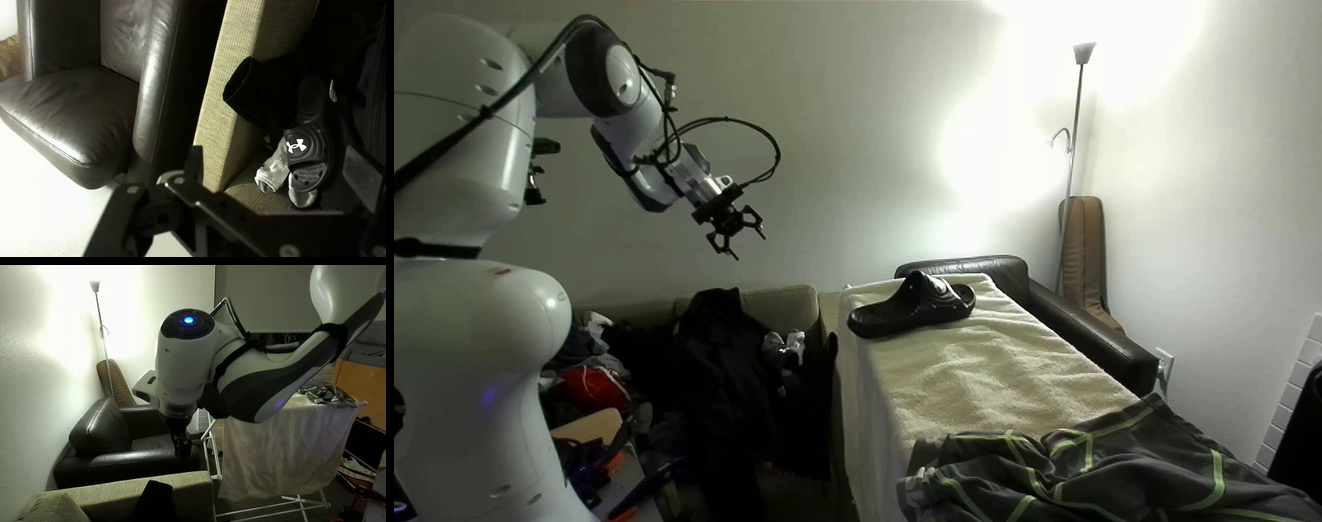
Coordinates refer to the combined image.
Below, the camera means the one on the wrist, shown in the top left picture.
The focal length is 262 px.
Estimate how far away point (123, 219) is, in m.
0.090
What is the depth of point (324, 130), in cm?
57.7
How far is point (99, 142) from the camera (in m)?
0.813
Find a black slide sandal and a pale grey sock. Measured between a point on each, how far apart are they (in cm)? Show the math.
Black slide sandal: pixel (309, 142), depth ≈ 57.6 cm
Pale grey sock: pixel (272, 173), depth ≈ 65.4 cm
Difference in the image plane ≈ 10.6 cm
Depth difference = 65.4 − 57.6 = 7.8 cm
Total distance = √(difference in the image plane² + depth difference²) = √(10.6² + 7.8²) = 13.2 cm
